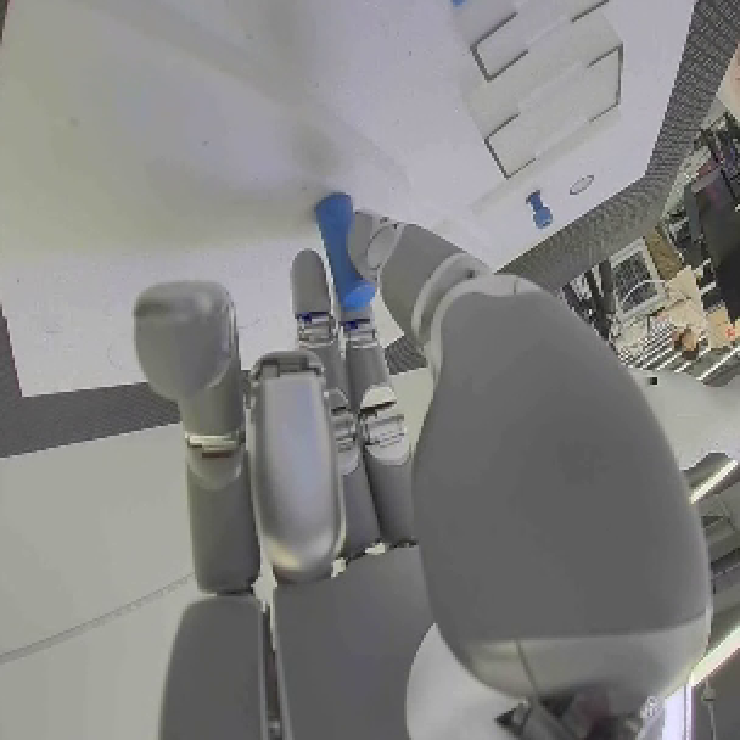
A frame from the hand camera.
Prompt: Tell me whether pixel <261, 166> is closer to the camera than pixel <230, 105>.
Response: no

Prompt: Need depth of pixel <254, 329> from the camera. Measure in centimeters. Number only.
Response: 23.8

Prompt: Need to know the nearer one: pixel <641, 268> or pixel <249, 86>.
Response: pixel <249, 86>

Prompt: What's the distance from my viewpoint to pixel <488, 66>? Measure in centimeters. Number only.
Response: 9.1

